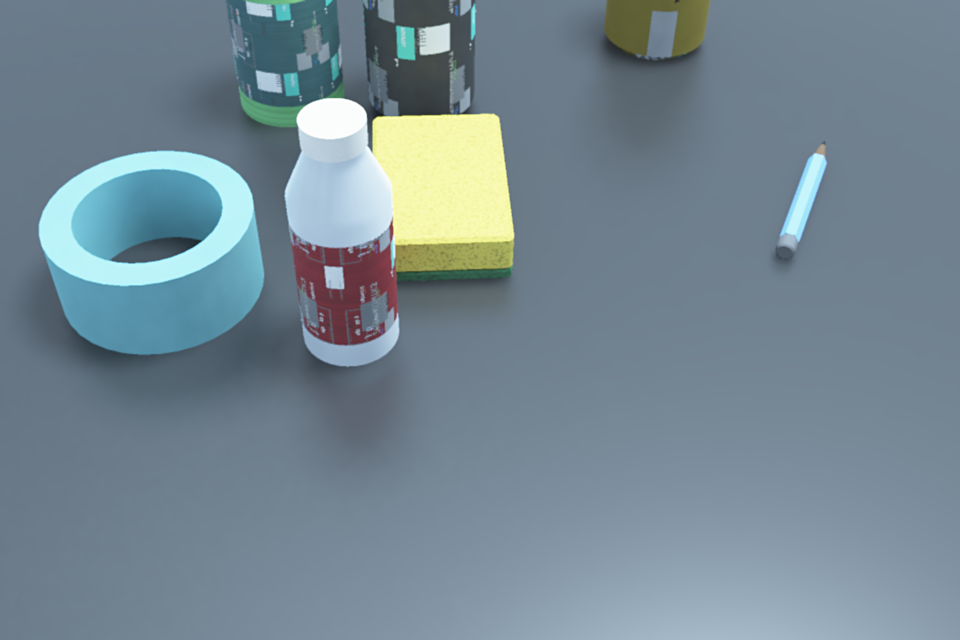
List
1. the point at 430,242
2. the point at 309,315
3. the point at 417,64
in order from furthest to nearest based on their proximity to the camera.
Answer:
the point at 417,64, the point at 430,242, the point at 309,315

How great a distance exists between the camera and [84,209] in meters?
0.61

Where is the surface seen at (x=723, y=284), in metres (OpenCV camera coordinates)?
(0.133, -0.019, 0.633)

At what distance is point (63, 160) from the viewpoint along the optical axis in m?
0.70

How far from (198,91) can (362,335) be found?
0.896 ft

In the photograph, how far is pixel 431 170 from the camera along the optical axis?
65.4 cm

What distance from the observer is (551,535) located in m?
0.52

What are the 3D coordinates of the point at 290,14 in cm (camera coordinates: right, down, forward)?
(-11.0, -17.8, 67.7)

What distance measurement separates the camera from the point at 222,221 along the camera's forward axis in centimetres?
59.1

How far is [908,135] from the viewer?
0.73m

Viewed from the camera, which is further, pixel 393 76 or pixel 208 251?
pixel 393 76

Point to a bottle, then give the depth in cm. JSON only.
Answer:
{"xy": [342, 237], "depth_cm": 52.6}

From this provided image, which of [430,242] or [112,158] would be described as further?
[112,158]

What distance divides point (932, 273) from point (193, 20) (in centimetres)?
52.0

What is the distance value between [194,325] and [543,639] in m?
0.24

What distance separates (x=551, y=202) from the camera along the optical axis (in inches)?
26.81

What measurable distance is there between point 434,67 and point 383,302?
7.69 inches

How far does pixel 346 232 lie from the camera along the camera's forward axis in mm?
524
